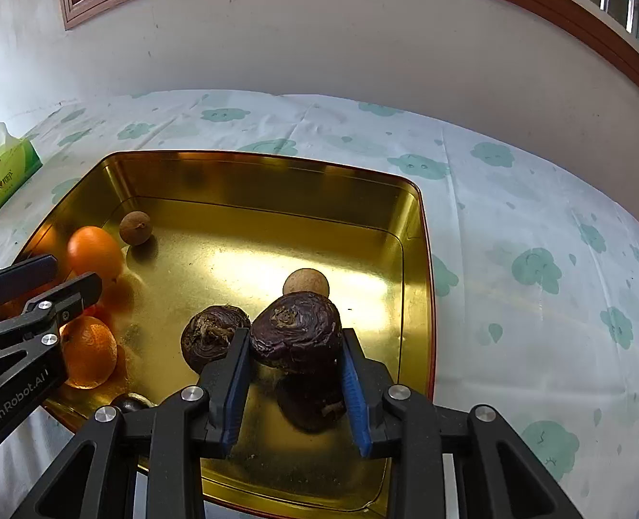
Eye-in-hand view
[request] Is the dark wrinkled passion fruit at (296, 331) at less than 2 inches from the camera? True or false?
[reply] false
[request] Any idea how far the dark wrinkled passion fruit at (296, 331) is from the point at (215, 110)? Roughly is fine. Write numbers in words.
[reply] fourteen inches
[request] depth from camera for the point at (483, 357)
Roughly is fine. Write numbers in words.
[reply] six inches
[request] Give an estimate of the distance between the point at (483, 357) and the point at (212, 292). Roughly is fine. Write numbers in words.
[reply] seven inches
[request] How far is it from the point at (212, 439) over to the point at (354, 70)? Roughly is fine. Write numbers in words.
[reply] twenty-one inches
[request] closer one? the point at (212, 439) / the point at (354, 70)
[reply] the point at (212, 439)
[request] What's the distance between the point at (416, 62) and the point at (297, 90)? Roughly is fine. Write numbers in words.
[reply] nine inches
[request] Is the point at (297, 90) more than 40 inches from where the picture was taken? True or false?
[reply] false
